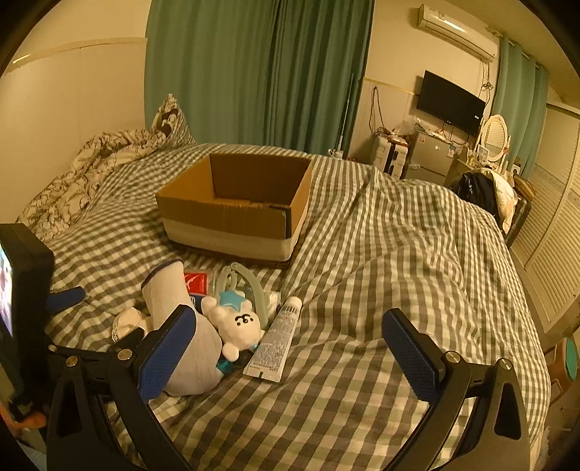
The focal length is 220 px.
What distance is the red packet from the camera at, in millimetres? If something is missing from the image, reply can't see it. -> 243 millimeters
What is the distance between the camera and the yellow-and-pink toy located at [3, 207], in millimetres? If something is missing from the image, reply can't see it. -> can't see it
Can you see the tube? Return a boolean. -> true
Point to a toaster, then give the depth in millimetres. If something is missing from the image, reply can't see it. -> can't see it
